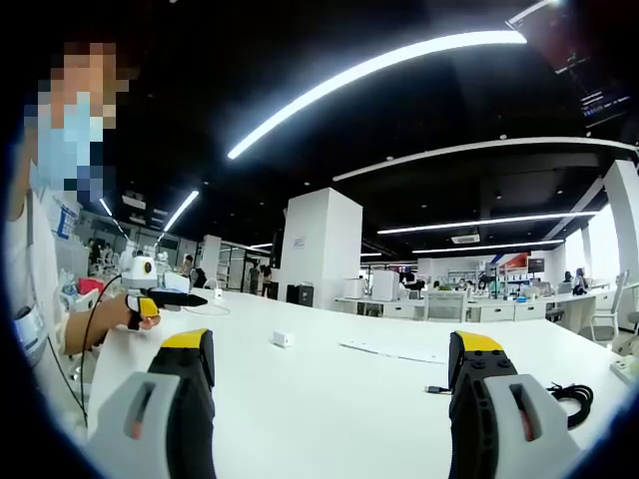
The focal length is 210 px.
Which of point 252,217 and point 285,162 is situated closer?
point 285,162

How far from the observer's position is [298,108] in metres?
1.797

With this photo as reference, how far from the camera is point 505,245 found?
4876mm

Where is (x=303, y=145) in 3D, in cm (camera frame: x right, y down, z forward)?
(-41.2, -139.8, 275.6)

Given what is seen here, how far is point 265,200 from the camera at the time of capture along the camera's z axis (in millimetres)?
4335

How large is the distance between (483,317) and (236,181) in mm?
4407

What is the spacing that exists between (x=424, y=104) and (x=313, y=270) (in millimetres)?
2849

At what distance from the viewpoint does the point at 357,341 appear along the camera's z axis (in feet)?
1.888

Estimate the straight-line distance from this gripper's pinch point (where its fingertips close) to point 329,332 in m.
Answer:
0.620

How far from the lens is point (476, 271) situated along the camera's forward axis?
16.436 feet

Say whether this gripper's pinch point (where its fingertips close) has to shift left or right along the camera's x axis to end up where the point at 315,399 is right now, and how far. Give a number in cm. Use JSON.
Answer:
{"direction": "left", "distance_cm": 3.5}

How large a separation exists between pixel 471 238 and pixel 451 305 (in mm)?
4283

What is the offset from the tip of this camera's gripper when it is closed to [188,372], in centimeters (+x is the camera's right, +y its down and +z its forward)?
(-6.9, -0.3, -7.0)

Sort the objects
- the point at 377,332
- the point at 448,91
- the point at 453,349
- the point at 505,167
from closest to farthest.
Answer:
the point at 453,349
the point at 377,332
the point at 448,91
the point at 505,167

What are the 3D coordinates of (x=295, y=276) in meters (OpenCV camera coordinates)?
(-0.628, 0.571, 3.528)

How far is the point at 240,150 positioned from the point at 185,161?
1465mm

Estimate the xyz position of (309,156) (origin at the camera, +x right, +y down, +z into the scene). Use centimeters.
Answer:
(-34.8, -132.2, 299.7)

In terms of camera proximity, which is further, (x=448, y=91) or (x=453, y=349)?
(x=448, y=91)

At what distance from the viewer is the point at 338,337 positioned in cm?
62.4

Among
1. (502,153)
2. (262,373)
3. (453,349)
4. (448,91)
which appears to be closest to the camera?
(453,349)

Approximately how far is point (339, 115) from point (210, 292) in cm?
231.8

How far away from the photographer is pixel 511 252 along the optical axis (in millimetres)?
4827

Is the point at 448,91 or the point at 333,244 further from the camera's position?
the point at 333,244

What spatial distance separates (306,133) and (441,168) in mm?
2138

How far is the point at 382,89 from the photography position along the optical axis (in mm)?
1759

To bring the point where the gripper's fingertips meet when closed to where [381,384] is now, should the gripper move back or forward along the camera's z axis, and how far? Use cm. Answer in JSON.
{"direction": "forward", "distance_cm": 16.2}

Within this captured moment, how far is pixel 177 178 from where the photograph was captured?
3.374 metres
